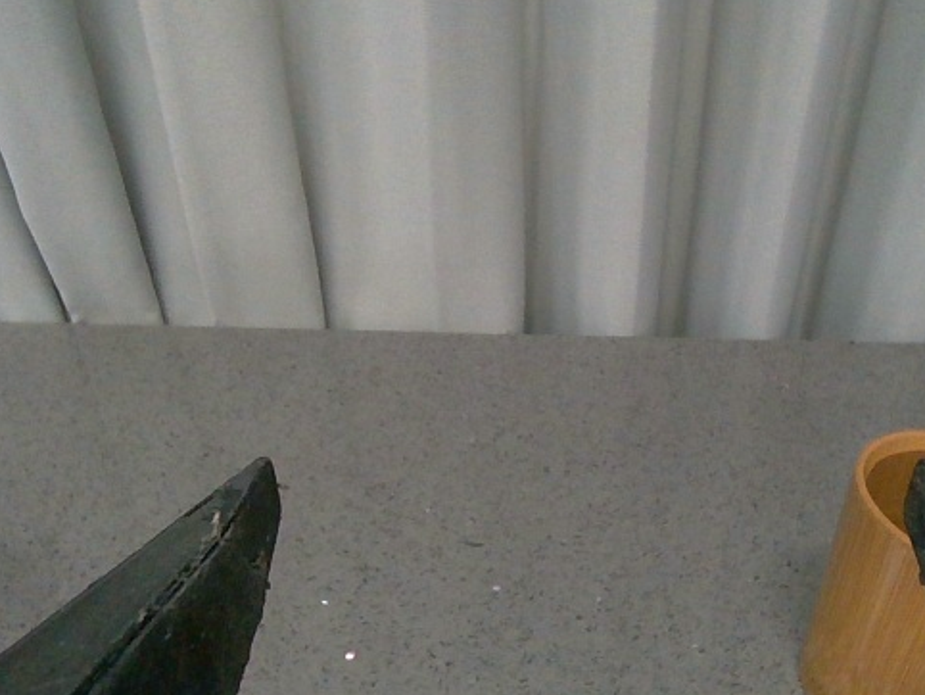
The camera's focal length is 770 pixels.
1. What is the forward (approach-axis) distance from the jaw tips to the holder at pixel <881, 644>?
0.127 m
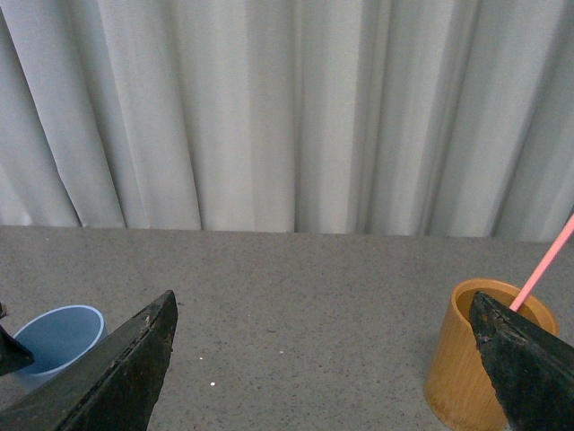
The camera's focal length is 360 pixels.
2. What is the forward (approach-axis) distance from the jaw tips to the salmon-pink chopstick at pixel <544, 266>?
0.157 m
